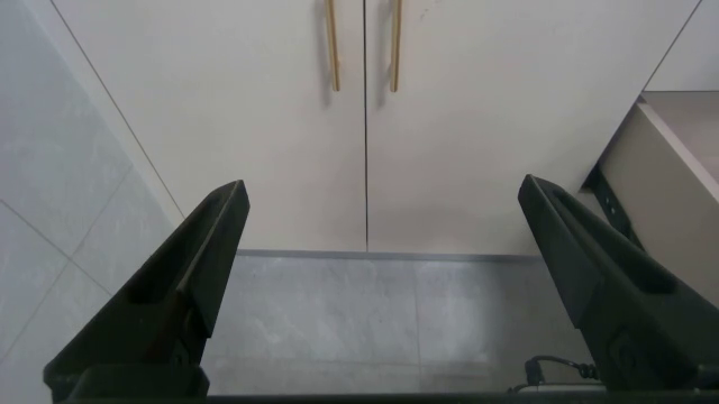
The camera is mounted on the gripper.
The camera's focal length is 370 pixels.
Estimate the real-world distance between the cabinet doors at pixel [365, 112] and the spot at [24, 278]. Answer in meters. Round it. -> roughly 0.50 metres
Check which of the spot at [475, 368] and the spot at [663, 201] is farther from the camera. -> the spot at [475, 368]
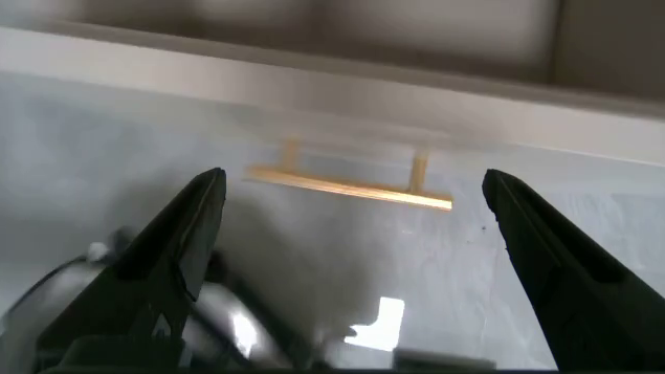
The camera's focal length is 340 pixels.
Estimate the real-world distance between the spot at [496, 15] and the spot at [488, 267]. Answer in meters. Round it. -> roughly 0.48 metres
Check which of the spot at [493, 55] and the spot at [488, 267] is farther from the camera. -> the spot at [488, 267]
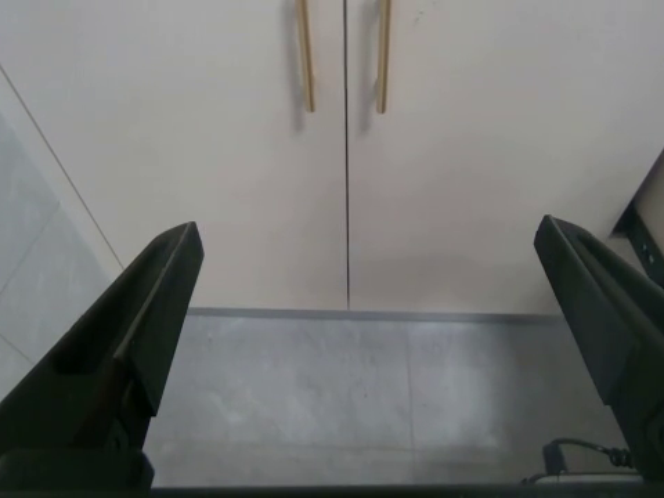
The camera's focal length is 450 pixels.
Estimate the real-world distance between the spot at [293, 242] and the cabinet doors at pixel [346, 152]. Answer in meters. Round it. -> roughly 0.19 metres
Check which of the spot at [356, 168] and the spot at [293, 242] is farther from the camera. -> the spot at [293, 242]
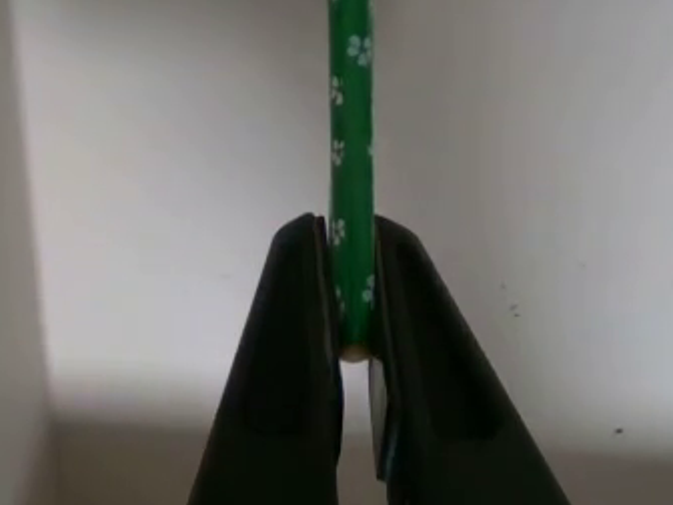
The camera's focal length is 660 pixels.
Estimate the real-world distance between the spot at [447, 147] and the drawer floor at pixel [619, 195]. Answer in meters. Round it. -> roughly 0.06 metres
